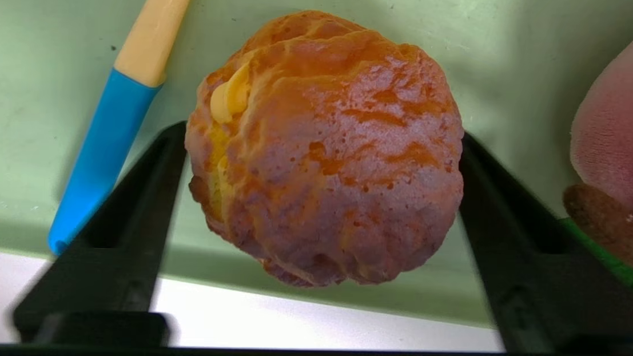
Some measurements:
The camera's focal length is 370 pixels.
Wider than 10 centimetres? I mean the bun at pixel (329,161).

no

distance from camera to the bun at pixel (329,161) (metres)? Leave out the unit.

0.066

